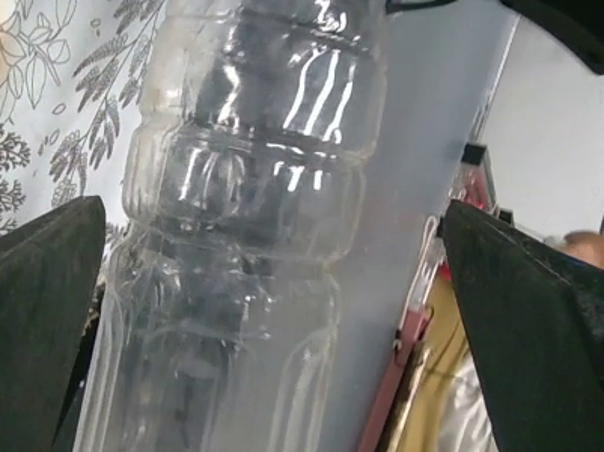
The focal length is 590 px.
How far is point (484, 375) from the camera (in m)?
0.118
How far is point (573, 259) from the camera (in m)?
0.103
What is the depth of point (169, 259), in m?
0.126
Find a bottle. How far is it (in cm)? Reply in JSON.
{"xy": [264, 91], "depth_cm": 12.6}
